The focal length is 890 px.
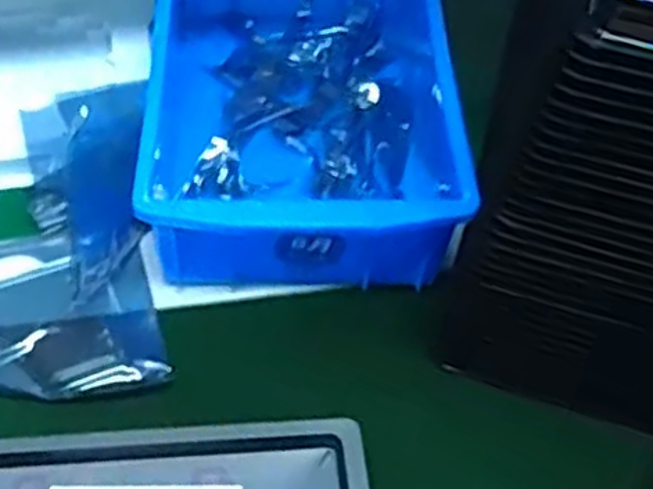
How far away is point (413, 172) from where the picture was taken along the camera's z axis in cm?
43.1

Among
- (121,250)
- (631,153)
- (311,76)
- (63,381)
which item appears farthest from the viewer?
(311,76)

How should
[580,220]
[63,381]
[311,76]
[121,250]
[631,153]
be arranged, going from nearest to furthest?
1. [631,153]
2. [580,220]
3. [63,381]
4. [121,250]
5. [311,76]

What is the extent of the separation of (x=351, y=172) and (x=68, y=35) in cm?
17.8

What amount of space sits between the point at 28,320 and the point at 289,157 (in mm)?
144

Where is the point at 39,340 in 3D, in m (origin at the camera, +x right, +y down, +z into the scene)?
(-0.120, 0.040, 0.363)

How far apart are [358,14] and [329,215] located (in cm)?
18.0

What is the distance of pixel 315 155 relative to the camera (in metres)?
0.43

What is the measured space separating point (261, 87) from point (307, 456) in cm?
20.6

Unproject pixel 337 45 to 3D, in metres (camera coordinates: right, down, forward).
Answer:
(0.005, -0.105, 0.472)

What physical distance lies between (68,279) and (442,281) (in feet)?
0.54

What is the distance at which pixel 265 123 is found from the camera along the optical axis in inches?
17.15

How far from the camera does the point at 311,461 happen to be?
0.32m

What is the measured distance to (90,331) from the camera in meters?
0.37

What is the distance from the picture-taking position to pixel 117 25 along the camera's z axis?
470 millimetres

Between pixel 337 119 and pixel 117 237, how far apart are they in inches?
4.87

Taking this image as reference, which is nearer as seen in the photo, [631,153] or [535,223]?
[631,153]

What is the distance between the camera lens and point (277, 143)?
0.43m

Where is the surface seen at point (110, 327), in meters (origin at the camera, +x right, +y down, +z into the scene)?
(-0.093, 0.036, 0.376)

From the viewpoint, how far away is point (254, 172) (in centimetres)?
41.9

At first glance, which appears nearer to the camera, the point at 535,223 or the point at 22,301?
the point at 535,223

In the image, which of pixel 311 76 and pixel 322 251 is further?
pixel 311 76

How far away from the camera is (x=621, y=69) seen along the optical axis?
0.24m
